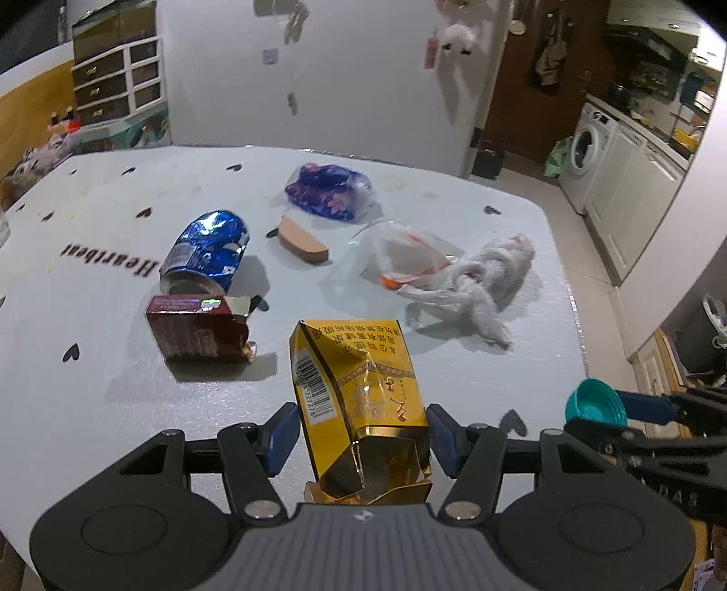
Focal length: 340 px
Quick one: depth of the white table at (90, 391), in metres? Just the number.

0.238

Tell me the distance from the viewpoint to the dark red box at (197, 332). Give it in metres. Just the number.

0.245

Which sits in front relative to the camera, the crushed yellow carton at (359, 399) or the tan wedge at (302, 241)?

crushed yellow carton

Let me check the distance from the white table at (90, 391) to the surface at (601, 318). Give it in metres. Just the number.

1.899

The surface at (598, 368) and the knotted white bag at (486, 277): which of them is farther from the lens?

surface at (598, 368)

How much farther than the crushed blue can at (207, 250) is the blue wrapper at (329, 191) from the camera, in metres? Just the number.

0.132

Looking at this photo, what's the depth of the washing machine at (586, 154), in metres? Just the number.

1.872

